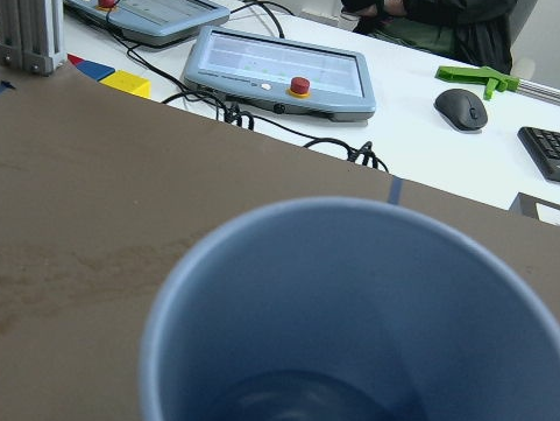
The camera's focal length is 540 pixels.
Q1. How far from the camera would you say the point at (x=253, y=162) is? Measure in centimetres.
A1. 51.3 centimetres

